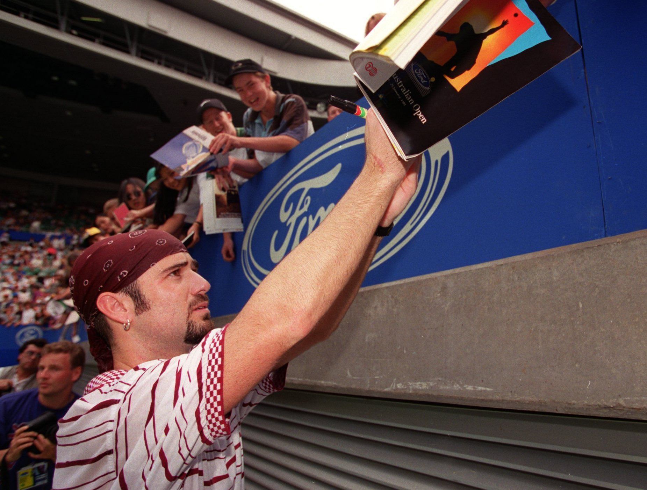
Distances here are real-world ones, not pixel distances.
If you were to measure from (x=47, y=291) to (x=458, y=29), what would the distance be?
16.5 m

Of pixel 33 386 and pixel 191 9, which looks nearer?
pixel 33 386

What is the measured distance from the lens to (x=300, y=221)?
2.58 metres

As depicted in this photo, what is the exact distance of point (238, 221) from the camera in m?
3.30

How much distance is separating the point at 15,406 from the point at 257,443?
1.96 m

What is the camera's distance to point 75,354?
3518mm

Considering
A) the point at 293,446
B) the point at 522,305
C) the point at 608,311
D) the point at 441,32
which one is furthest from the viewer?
the point at 293,446

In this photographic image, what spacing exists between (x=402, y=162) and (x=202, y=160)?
208 cm

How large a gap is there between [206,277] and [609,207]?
3.24 metres

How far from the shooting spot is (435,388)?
4.90 feet

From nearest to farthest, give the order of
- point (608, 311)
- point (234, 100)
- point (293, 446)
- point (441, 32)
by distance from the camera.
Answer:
point (441, 32)
point (608, 311)
point (293, 446)
point (234, 100)

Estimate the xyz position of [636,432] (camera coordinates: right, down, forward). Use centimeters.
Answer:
(76, 45, 105)

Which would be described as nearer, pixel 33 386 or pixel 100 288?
pixel 100 288

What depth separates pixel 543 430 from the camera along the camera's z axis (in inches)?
48.5

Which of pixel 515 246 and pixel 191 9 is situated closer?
pixel 515 246

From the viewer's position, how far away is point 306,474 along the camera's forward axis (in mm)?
2051

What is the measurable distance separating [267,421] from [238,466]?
1434 millimetres

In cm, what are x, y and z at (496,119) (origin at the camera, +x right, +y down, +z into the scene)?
(62, -45, 156)

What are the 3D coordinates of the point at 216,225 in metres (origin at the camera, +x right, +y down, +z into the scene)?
(-0.79, -0.15, 3.19)

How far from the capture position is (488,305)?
139 centimetres

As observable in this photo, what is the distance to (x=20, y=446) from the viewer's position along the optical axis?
2400 millimetres

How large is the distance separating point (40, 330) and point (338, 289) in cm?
1084

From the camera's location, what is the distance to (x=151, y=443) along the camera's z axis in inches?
35.0
